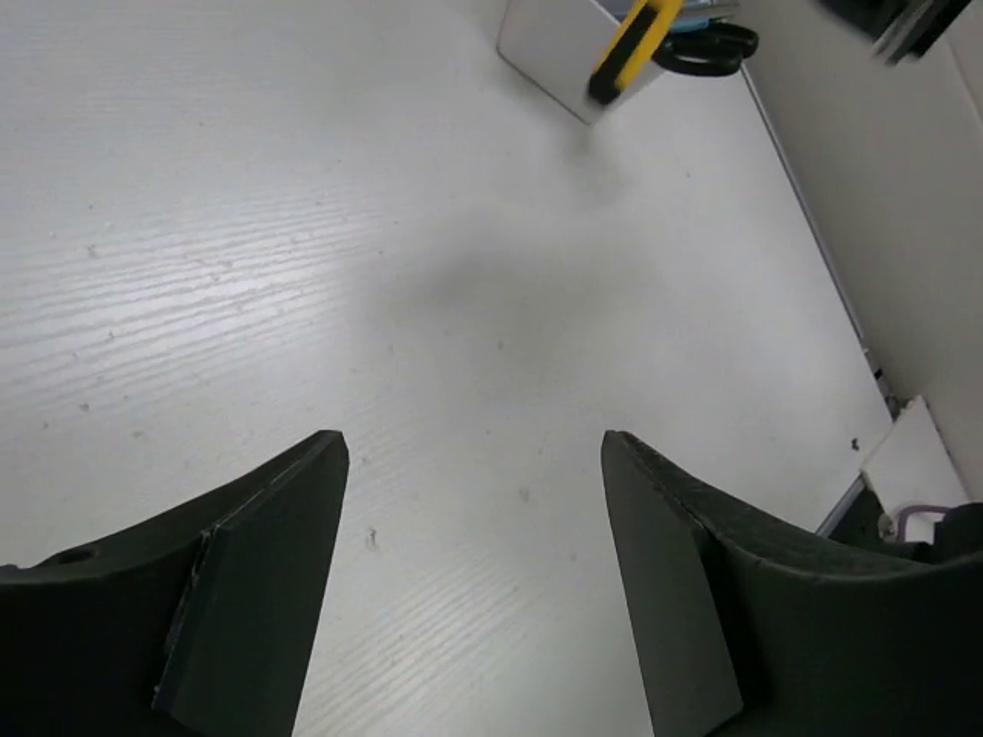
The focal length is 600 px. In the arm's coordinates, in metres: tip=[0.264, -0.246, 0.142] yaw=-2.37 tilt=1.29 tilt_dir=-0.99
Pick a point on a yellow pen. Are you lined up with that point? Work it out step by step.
Yellow pen: pixel (642, 29)
Spot straight below the gripper: (305, 503)
Gap right in the picture ≈ 0.059 m
Gap up in the picture ≈ 0.156 m
Picture right, in the arm's axes = (cos(yaw), sin(yaw)) = (cos(-2.37), sin(-2.37)) = (-0.717, -0.697)
Picture up, in the arm's axes = (-sin(yaw), cos(yaw)) = (0.697, -0.717)
Move = gap right × picture right + gap up × picture up = 0.059 × (-0.717, -0.697) + 0.156 × (0.697, -0.717) = (0.066, -0.153) m
New position = tip + move = (0.264, -0.246) + (0.066, -0.153) = (0.330, -0.399) m
Length of the move = √(0.066² + (-0.153)²) = 0.167 m
Lined up (within 0.02 m)? 0.167 ≥ 0.02, so no
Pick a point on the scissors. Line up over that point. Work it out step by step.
Scissors: pixel (714, 49)
Spot straight below the gripper: (305, 503)
Gap right in the picture ≈ 0.179 m
Gap up in the picture ≈ 0.263 m
Picture right, in the arm's axes = (cos(yaw), sin(yaw)) = (cos(-2.37), sin(-2.37)) = (-0.717, -0.697)
Picture up, in the arm's axes = (-sin(yaw), cos(yaw)) = (0.697, -0.717)
Move = gap right × picture right + gap up × picture up = 0.179 × (-0.717, -0.697) + 0.263 × (0.697, -0.717) = (0.055, -0.313) m
New position = tip + move = (0.264, -0.246) + (0.055, -0.313) = (0.319, -0.559) m
Length of the move = √(0.055² + (-0.313)²) = 0.318 m
Already lined up (within 0.02 m)? 0.318 ≥ 0.02, so no
